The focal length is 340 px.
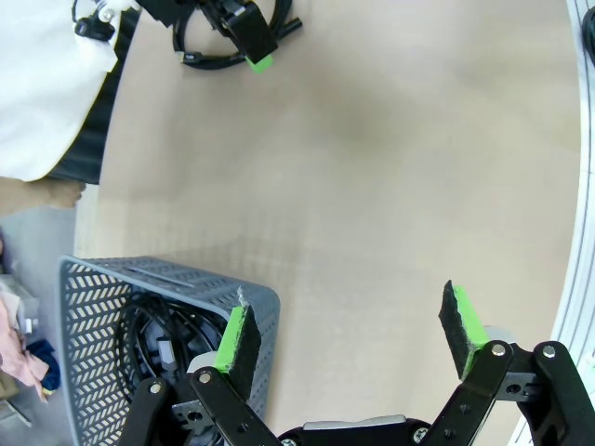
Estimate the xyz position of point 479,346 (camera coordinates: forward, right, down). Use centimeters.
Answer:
(9.3, 5.8, 3.8)

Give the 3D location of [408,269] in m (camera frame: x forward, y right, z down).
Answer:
(0.321, 0.109, 0.041)

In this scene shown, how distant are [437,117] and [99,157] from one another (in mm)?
480

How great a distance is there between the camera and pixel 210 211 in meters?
0.38

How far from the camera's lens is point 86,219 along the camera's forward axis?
1.58 metres

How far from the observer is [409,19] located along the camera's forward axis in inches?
12.24

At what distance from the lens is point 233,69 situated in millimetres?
365

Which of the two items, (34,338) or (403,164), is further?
(34,338)

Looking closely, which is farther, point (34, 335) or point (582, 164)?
point (34, 335)

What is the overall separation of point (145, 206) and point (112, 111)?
0.17 m

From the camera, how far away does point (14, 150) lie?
0.33 metres

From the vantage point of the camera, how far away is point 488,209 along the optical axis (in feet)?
0.98

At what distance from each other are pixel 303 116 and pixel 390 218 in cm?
14.0

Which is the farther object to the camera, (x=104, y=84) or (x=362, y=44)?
(x=104, y=84)

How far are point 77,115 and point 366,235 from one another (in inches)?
16.09

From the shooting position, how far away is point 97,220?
0.43 m

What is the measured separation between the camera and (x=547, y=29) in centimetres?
26.7

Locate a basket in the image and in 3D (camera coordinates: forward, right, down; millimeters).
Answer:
[168, 289], at (256, -105, 49)
